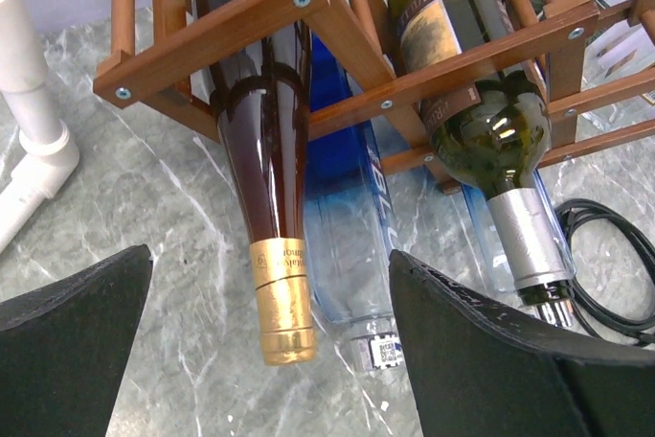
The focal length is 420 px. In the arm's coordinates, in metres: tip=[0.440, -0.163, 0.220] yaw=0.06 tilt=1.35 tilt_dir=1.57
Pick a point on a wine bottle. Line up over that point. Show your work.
Wine bottle: at (257, 81)
Going straight down, the gripper lands at: (215, 340)
Error right in the image ≈ -0.001 m
Error up in the image ≈ 0.116 m
Image right, in the arm's axes = (cos(yaw), sin(yaw)) = (cos(0.06), sin(0.06)) = (0.998, 0.060)
Image up, in the arm's axes = (-sin(yaw), cos(yaw)) = (-0.060, 0.998)
Move = error right × image right + error up × image up = -0.001 × (0.998, 0.060) + 0.116 × (-0.060, 0.998) = (-0.008, 0.116) m
Target = tip + move = (0.440, -0.163) + (-0.008, 0.116) = (0.432, -0.047) m
Distance to move = √((-0.008)² + 0.116²) = 0.116 m
Lined up before the move (within 0.02 m)? 0.116 ≥ 0.02, so no
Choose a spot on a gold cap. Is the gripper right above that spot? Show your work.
Gold cap: at (279, 264)
Going straight down, the gripper lands at: (215, 340)
Error right in the image ≈ 0.018 m
Error up in the image ≈ 0.017 m
Image right, in the arm's axes = (cos(yaw), sin(yaw)) = (cos(0.06), sin(0.06)) = (0.998, 0.060)
Image up, in the arm's axes = (-sin(yaw), cos(yaw)) = (-0.060, 0.998)
Move = error right × image right + error up × image up = 0.018 × (0.998, 0.060) + 0.017 × (-0.060, 0.998) = (0.017, 0.018) m
Target = tip + move = (0.440, -0.163) + (0.017, 0.018) = (0.457, -0.145) m
Distance to move = √(0.017² + 0.018²) = 0.025 m
Lined up (within 0.02 m)? 0.025 ≥ 0.02, so no
